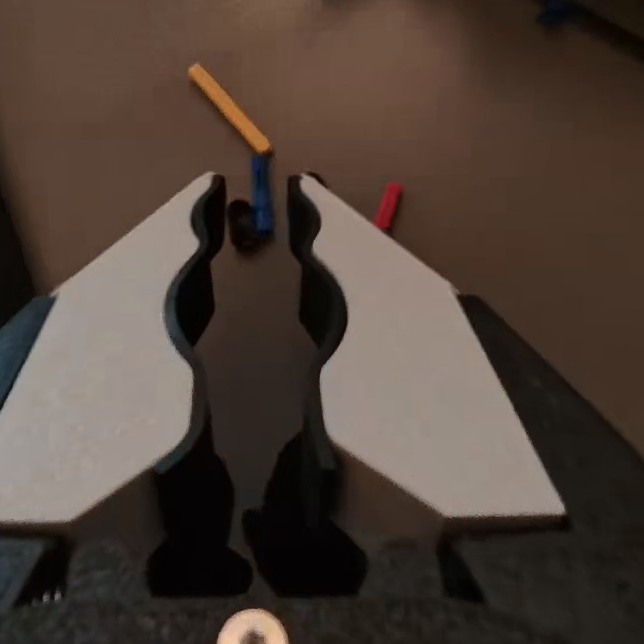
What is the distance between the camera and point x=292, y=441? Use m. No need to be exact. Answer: 0.16m.
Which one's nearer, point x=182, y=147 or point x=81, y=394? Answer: Point x=81, y=394.
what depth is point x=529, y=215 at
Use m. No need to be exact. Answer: 0.17m.
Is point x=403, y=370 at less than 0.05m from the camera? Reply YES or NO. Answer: NO.
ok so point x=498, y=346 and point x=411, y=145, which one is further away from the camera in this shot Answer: Point x=411, y=145.
